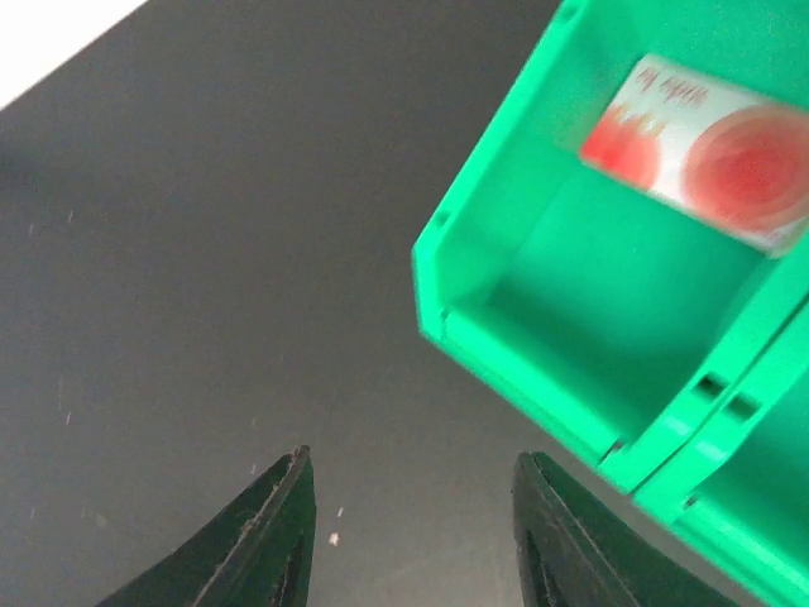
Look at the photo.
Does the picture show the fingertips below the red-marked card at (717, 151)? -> Yes.
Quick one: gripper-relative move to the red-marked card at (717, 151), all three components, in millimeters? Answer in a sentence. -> To bring the fingertips to the red-marked card at (717, 151), the gripper must move 136 mm to the right, 38 mm up and 157 mm forward.
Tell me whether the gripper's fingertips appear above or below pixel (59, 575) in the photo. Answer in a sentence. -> The gripper's fingertips appear above pixel (59, 575) in the photo.
